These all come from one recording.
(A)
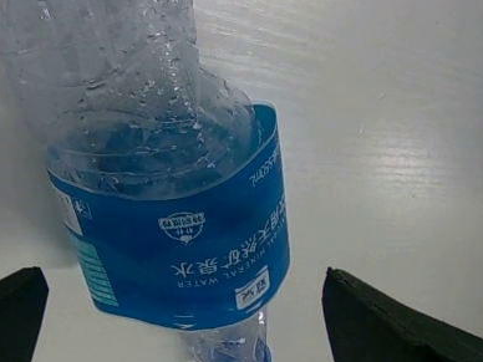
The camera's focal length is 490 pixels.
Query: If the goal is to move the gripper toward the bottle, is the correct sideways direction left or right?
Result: Left
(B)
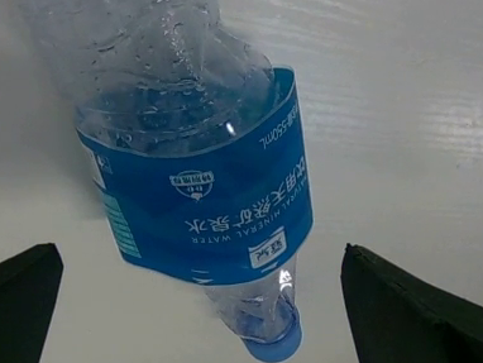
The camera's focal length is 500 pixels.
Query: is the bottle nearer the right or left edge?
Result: Left
